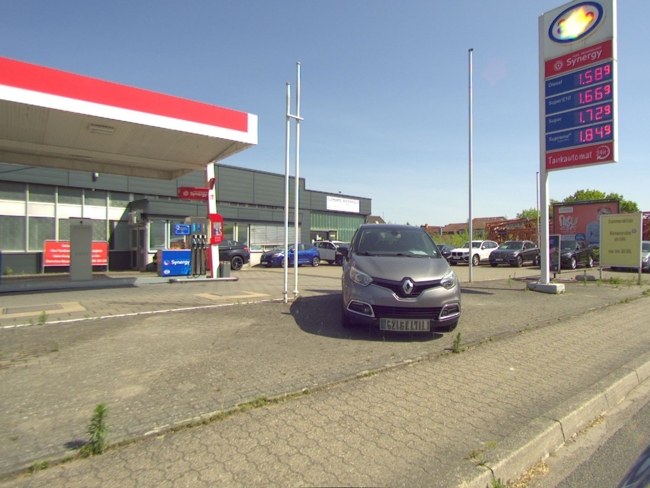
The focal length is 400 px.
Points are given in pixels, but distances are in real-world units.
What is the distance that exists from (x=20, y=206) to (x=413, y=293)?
19.6 metres

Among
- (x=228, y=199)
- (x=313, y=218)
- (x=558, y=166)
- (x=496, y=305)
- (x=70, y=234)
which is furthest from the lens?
(x=313, y=218)

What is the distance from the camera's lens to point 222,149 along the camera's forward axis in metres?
13.2

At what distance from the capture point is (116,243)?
69.5 feet

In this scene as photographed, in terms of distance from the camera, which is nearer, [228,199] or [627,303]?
[627,303]

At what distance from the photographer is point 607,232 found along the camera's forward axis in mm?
13564

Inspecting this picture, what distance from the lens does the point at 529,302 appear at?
840 centimetres

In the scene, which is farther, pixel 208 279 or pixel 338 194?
pixel 338 194

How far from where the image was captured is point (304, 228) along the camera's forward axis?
30025 mm

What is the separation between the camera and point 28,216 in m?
18.5

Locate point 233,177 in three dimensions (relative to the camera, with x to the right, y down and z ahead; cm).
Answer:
(-575, -402, 2571)

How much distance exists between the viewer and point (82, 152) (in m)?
12.4

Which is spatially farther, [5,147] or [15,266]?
[15,266]

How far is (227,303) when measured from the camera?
7.60 meters

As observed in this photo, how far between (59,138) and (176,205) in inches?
375

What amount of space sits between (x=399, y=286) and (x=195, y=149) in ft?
32.7

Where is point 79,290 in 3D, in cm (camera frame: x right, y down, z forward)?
(-652, 120, 1106)

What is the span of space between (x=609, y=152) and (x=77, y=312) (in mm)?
11805

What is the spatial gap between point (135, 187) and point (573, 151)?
19.9 m

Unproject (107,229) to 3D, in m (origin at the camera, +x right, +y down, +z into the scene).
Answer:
(-10.90, -0.67, 20.77)

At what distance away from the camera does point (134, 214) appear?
65.9ft

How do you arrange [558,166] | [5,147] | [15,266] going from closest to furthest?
1. [558,166]
2. [5,147]
3. [15,266]

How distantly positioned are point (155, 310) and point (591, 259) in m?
24.1
